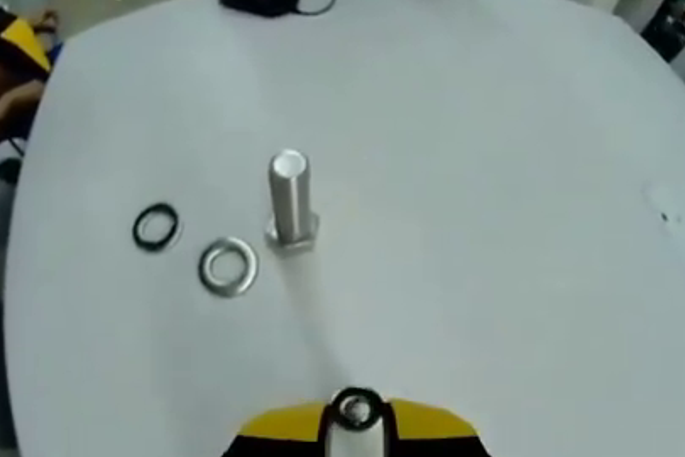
Operator: would the small washer seen at (227,246) be more than 7 centimeters across
Answer yes or no.
Robot: no
